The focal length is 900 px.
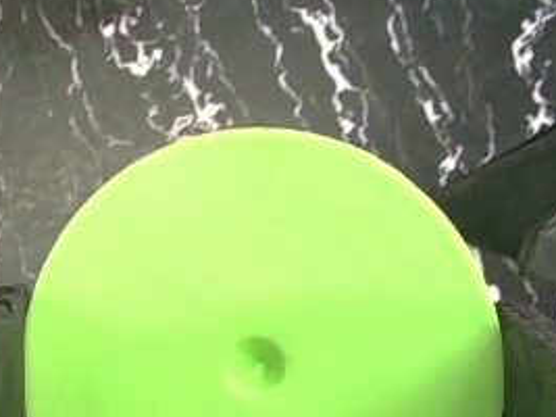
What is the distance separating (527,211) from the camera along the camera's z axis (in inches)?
13.13

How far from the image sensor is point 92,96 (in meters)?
0.568

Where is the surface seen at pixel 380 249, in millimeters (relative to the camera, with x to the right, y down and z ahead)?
(15, 6, 130)

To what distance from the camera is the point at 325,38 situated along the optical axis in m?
0.624

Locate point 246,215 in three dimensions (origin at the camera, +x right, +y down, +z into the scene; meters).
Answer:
(-0.005, 0.001, 0.132)

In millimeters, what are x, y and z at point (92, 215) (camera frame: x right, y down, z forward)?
(-28, 1, 134)

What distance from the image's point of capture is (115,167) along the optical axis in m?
0.568

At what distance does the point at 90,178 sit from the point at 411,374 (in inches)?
17.88

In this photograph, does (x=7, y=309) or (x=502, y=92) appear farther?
(x=502, y=92)

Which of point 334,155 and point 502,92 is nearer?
point 334,155

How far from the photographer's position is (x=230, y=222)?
0.132 meters

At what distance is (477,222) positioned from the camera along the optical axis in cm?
33.0

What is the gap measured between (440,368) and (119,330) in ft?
0.156

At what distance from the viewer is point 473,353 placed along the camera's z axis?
0.131 meters

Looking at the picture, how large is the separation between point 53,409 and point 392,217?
5.8 cm

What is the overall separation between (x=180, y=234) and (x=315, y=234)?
2.0 centimetres

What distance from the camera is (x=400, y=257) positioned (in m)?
0.130

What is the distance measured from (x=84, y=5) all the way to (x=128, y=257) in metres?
0.473

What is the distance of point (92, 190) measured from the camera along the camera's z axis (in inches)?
22.08

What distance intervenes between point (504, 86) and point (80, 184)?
12.48 inches
